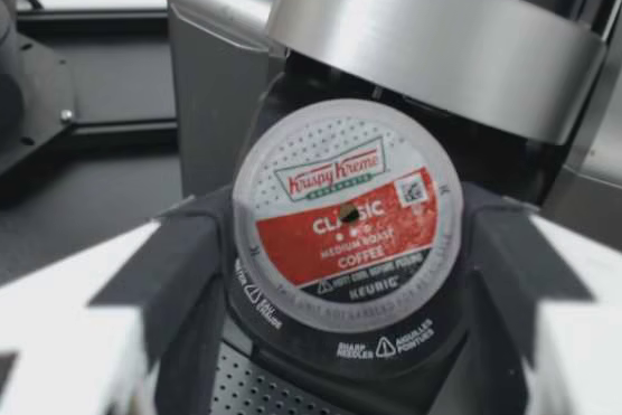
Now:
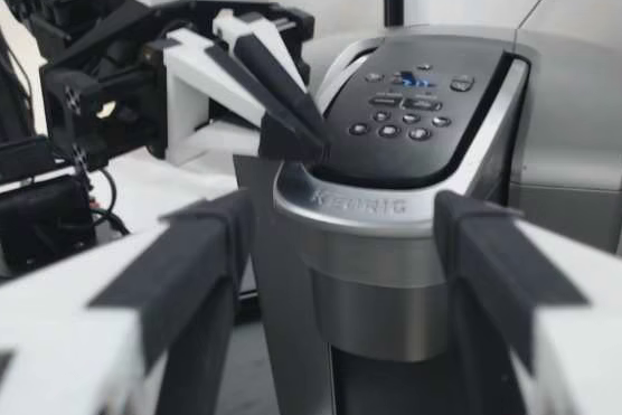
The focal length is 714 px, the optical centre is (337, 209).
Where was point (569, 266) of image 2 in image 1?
on the gripper
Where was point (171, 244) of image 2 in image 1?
on the gripper
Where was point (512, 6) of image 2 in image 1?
out of view
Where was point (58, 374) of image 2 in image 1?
on the gripper
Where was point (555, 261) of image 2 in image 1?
on the gripper
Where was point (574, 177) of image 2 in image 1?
out of view
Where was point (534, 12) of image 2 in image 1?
out of view
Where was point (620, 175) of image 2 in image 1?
out of view
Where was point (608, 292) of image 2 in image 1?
on the gripper
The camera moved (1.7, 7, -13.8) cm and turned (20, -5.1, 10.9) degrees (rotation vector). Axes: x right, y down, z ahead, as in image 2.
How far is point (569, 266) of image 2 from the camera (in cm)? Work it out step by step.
In image 1: it moves with the camera, so can't triangulate
Depth by eye ≈ 8.1 cm
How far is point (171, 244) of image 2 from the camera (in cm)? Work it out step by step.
In image 1: it moves with the camera, so can't triangulate
Depth by eye ≈ 9.2 cm
